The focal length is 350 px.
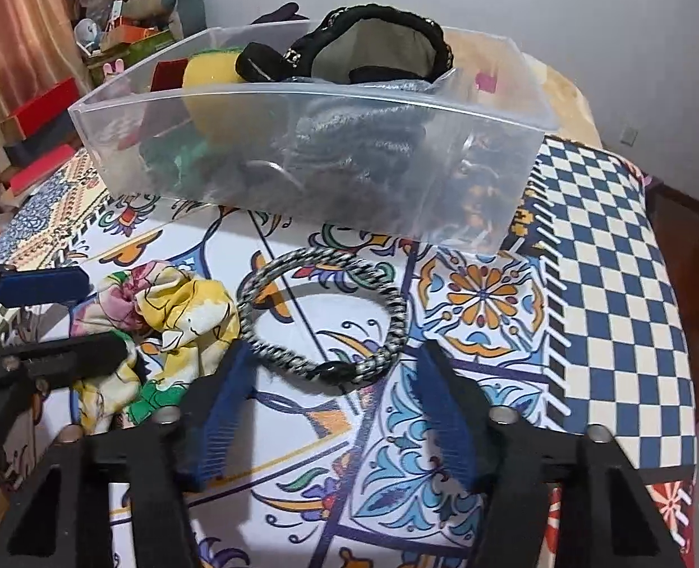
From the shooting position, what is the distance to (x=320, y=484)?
99mm

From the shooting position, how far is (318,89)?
0.359 ft

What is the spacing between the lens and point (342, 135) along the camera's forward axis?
12.4cm

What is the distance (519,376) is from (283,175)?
0.13 m

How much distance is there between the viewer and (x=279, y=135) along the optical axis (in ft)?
0.43

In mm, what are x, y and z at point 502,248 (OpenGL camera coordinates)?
(76, 17, -161)

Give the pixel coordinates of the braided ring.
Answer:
(323, 317)

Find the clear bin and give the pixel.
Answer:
(307, 154)

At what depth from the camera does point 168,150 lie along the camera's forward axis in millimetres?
156

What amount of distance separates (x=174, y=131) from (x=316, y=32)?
0.09 metres

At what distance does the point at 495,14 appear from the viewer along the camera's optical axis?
102.2 cm

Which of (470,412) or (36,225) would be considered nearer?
(470,412)

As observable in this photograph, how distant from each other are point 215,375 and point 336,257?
0.08 metres

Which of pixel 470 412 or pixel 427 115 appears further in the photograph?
pixel 427 115

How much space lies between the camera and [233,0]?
119.5 centimetres

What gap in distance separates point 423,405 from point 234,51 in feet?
0.56

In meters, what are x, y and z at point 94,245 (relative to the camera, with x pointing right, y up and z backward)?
(-0.159, 0.022, -0.174)

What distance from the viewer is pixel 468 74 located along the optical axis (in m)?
0.21
